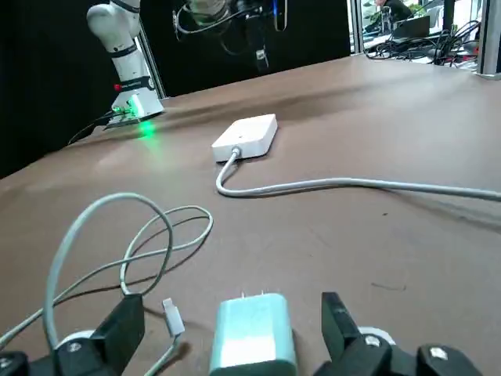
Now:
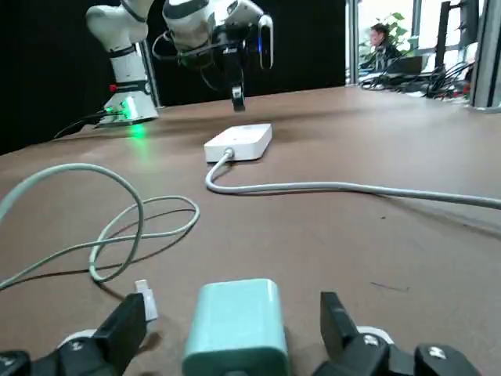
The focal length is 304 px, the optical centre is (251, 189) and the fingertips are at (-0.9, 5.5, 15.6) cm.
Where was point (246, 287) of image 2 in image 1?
[258, 302]
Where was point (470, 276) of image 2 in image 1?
[465, 273]
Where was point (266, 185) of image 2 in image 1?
[273, 186]
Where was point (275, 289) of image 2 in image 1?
[284, 302]
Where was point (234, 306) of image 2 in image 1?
[248, 323]
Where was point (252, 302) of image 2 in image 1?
[263, 318]
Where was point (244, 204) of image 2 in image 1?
[254, 208]
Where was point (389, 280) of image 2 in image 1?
[389, 279]
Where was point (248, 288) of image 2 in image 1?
[259, 304]
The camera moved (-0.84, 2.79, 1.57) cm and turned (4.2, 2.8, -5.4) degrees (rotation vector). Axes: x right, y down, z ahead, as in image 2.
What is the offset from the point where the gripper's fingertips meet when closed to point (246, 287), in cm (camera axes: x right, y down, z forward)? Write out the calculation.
In image 1: (258, 302)
Lens distortion: small
Without the rotation = (258, 302) rotated by (-4.2, -2.8, 5.4) degrees = (231, 328)
Parallax in y = 328 - 287 = 41 px
Pixels from centre = 328 - 189 = 139 px
Depth = (focal length · move down - pixels from centre · move ahead) / parallax = (304 · 2.79 - 139 · 1.57) / 41 = (848.16 - 218.23) / 41 = 629.93 / 41 = 15.4 cm
Right of the camera = (x - centre x) · depth / focal length = (246 - 251) · 15.4 / 304 = -0.3 cm
Down from the camera = (y - centre y) · depth / focal length = (287 - 189) · 15.4 / 304 = 5.0 cm
From the fingertips = (right, down, depth) - fingertips = (-0.3, 5.0, 15.4) - (-0.9, 5.5, 15.6) = (0.6, -0.5, -0.2) cm
Is that point where the fingertips would close? yes
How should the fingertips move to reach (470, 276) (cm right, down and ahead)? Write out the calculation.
In image 1: (465, 273)
Lens distortion: small
Without the rotation = (465, 273) rotated by (-4.2, -2.8, 5.4) degrees = (439, 314)
Parallax in y = 314 - 276 = 38 px
Pixels from centre = 314 - 189 = 125 px
Depth = (focal length · move down - pixels from centre · move ahead) / parallax = (304 · 2.79 - 125 · 1.57) / 38 = (848.16 - 196.25) / 38 = 651.91 / 38 = 17.2 cm
Right of the camera = (x - centre x) · depth / focal length = (470 - 251) · 17.2 / 304 = 12.4 cm
Down from the camera = (y - centre y) · depth / focal length = (276 - 189) · 17.2 / 304 = 4.9 cm
From the fingertips = (right, down, depth) - fingertips = (12.4, 4.9, 17.2) - (-0.9, 5.5, 15.6) = (13.3, -0.6, 1.6) cm
Is that point where the fingertips would close? no
